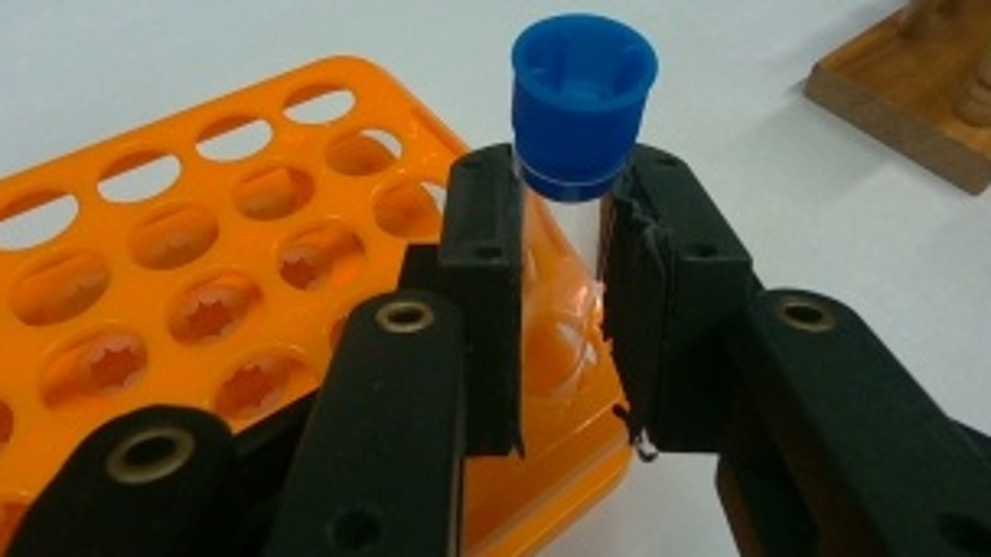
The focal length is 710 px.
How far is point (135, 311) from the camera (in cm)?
13.5
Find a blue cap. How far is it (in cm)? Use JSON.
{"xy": [585, 60], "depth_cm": 7.2}
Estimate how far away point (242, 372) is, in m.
0.128
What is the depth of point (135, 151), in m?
0.166
